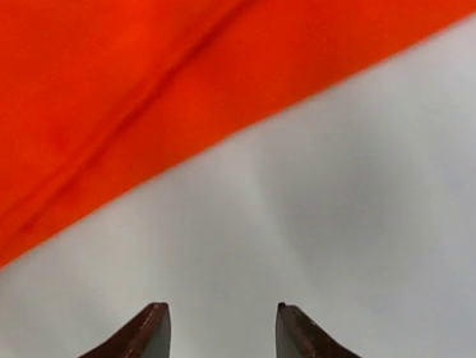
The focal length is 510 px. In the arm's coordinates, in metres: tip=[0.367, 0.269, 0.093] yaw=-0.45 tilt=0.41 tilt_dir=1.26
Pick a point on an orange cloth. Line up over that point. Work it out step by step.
Orange cloth: at (8, 82)
Going straight down, the gripper lands at: (234, 206)
Gap right in the picture ≈ -0.091 m
Gap up in the picture ≈ 0.056 m
Picture right, in the arm's axes = (cos(yaw), sin(yaw)) = (cos(-0.45), sin(-0.45)) = (0.900, -0.435)
Picture up, in the arm's axes = (-sin(yaw), cos(yaw)) = (0.435, 0.900)
Move = gap right · picture right + gap up · picture up = -0.091 · (0.900, -0.435) + 0.056 · (0.435, 0.900) = (-0.058, 0.090) m
Goal = tip + move = (0.367, 0.269) + (-0.058, 0.090) = (0.309, 0.359) m
Length of the move = √((-0.058)² + 0.090²) = 0.107 m
Lined up before moving (within 0.02 m)? 0.107 ≥ 0.02, so no
